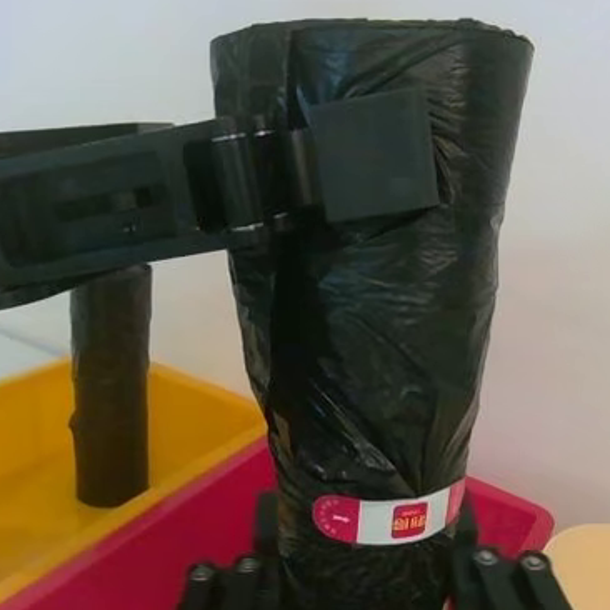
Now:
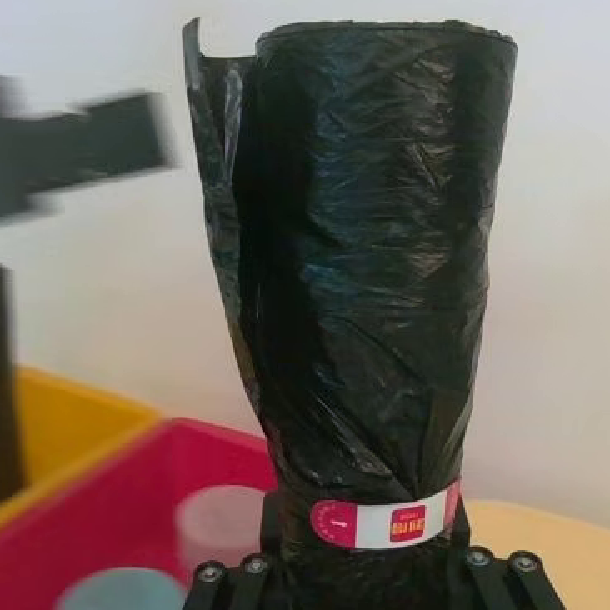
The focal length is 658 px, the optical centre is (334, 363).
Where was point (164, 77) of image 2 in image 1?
hidden
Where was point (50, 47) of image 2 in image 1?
[141, 43]
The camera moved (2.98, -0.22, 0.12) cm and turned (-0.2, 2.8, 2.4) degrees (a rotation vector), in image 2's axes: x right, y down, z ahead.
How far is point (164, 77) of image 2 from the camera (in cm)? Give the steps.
Match in image 1: hidden, so can't triangulate
Depth by eye ~ 44.1 cm
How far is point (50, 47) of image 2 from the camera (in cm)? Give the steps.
Match in image 1: (141, 43)
Lens distortion: small
Corrected for the turn = (141, 43) rotated by (0.2, -2.8, -2.4) degrees = (92, 44)
Disparity in x = 92 - 50 = 42 px
Pixels from centre = 92 - 334 = -242 px
Depth = (focal length * move right - pixels from centre * move ahead) / disparity = (658 * 2.98 - (-242) * 0.12) / 42 = (1960.84 - (-29.04)) / 42 = 1989.88 / 42 = 47.4 cm
